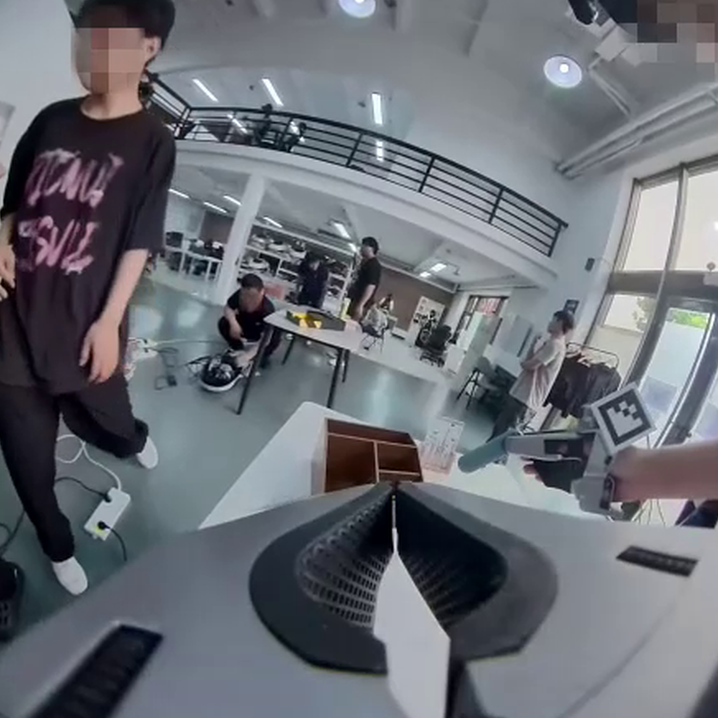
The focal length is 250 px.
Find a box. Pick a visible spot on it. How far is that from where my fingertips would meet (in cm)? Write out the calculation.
Where the fingertips would meet: pixel (404, 476), depth ≈ 11.0 cm
Box: pixel (358, 453), depth ≈ 46.5 cm
Ahead = object depth − fingertip depth = 46.5 − 11.0 = 35.5 cm
Right of the fingertips ≈ -6.6 cm
Down from the fingertips ≈ 12.4 cm
Total distance = √(ahead² + right² + down²) = √(35.5² + (-6.6)² + 12.4²) = 38.2 cm
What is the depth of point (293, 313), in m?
1.694
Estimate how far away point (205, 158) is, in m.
3.121
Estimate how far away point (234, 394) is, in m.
1.849
